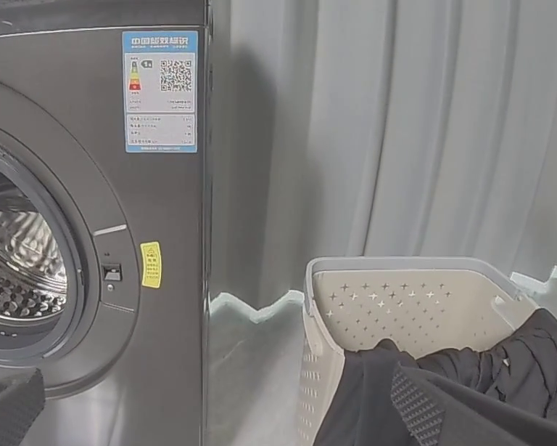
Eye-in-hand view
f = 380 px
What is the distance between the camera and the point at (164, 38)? 28.9 centimetres.
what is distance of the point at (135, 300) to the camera 40.2 centimetres.
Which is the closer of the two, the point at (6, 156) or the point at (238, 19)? The point at (6, 156).
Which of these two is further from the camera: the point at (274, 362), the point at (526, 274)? The point at (526, 274).
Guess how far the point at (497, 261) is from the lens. 119.6 centimetres.
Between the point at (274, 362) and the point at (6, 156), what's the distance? 77.9 centimetres.
